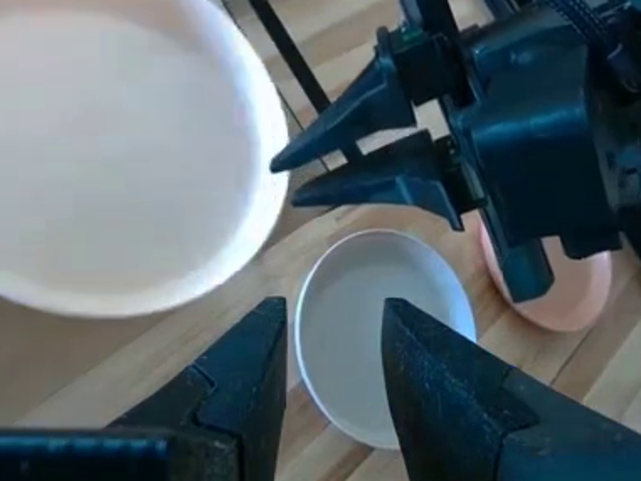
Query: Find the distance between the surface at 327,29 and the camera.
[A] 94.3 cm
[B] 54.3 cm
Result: B
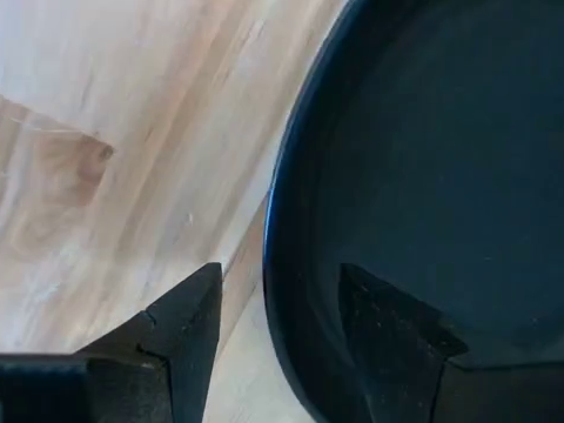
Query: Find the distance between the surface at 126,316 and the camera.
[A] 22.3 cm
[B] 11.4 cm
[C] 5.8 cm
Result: B
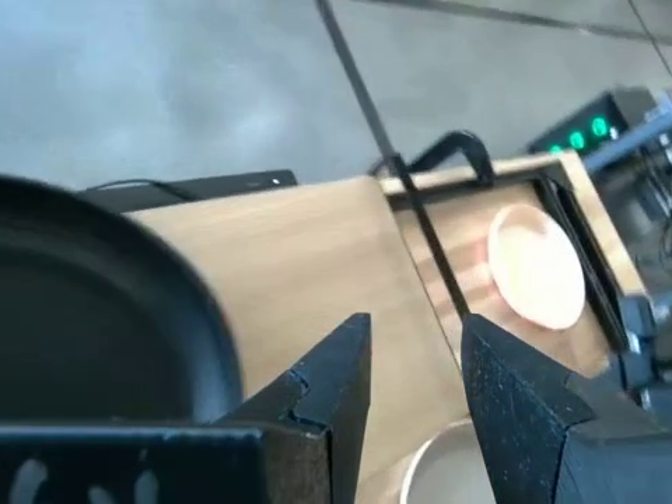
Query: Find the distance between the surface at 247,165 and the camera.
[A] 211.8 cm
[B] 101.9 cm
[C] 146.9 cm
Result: C
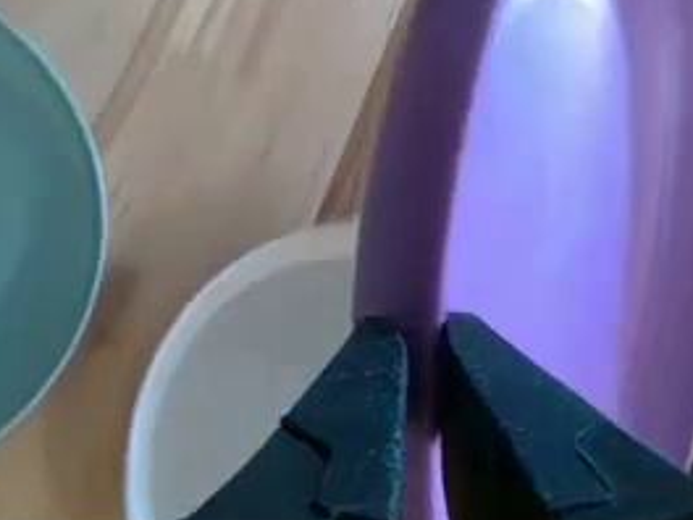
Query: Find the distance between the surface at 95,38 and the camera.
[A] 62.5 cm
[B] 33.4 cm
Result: B
